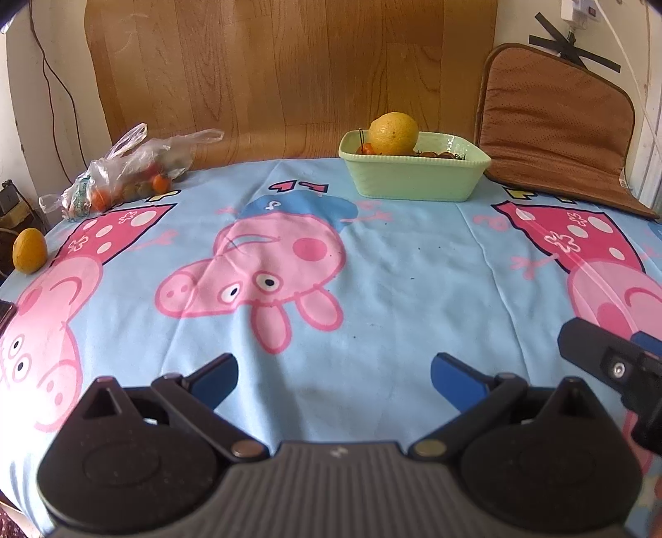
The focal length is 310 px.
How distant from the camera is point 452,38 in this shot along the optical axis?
345mm

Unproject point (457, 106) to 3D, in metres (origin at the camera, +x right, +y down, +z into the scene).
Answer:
(0.201, -0.304, 0.435)

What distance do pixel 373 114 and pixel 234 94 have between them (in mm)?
247

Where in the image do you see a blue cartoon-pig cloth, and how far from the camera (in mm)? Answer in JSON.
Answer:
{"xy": [372, 269], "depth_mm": 237}

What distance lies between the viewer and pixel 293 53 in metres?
0.388

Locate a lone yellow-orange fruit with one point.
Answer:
(29, 250)

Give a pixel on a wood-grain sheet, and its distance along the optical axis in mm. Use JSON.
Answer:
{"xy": [290, 75], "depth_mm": 418}

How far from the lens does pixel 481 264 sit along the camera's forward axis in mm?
235

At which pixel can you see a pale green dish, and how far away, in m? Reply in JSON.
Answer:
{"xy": [414, 180], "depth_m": 0.306}

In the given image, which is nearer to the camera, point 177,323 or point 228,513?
point 228,513

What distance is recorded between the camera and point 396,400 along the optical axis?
155mm

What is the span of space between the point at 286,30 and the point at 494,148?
1.318ft

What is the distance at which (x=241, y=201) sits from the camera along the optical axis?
1.131 ft

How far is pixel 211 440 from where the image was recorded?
0.059 m

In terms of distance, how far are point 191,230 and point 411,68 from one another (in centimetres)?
41.1

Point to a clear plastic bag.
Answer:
[128,174]

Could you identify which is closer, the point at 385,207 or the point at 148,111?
the point at 385,207

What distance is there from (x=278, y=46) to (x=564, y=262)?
498 millimetres

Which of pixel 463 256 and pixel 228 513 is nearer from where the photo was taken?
pixel 228 513

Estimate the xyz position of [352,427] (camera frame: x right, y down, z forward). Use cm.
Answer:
(0.7, 7.3, 14.6)

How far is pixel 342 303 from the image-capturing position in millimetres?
210

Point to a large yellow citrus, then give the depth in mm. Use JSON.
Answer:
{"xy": [393, 133], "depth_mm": 325}

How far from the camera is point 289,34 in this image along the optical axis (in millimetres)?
364
